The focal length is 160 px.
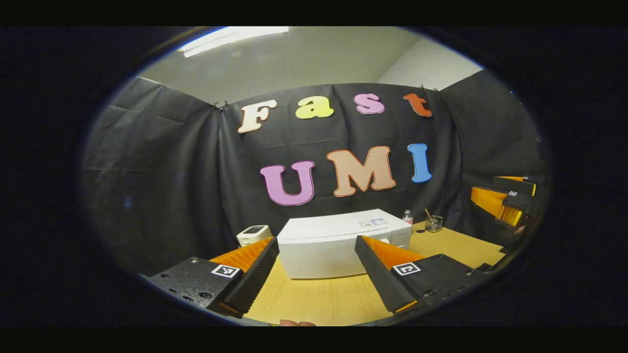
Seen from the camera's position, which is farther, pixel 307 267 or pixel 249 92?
pixel 249 92

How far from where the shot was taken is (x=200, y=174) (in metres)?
0.73

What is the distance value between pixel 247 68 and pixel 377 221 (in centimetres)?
218.7

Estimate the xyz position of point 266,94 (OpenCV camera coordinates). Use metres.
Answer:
(-0.304, -0.619, 0.837)

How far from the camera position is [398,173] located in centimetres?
77.7

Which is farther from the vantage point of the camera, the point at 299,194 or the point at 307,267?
the point at 299,194

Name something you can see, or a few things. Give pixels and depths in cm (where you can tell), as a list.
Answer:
- wooden table (314,299)
- glass jar (433,223)
- white microwave oven (338,245): 39.7 cm

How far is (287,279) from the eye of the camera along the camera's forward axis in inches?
19.09

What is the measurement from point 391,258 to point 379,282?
0.091ft

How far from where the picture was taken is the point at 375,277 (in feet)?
0.30

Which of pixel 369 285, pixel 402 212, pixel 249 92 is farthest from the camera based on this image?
pixel 249 92

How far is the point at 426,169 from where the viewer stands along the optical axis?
0.76 m

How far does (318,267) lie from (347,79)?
2.46 meters

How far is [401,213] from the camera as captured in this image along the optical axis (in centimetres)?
77.3

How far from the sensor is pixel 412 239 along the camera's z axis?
634 mm

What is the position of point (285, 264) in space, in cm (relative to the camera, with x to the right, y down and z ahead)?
(-8.9, 31.3, 43.2)

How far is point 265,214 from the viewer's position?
32.80 inches

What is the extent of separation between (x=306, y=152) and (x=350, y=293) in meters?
0.74
